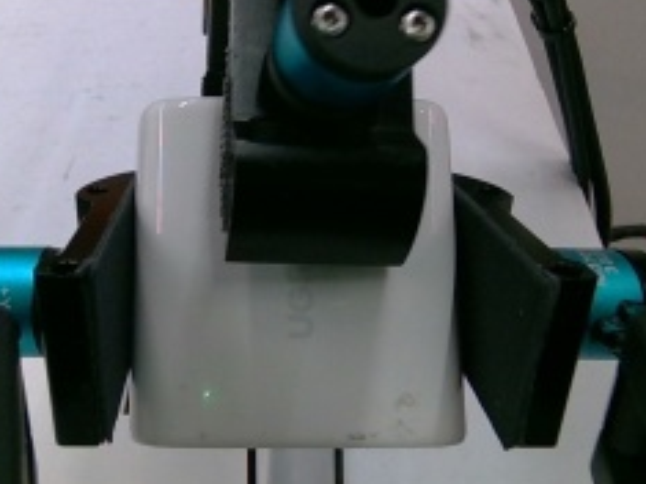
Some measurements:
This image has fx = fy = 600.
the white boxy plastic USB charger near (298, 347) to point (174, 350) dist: 0.7 inches
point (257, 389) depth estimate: 3.4 inches
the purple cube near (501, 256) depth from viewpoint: Not in view
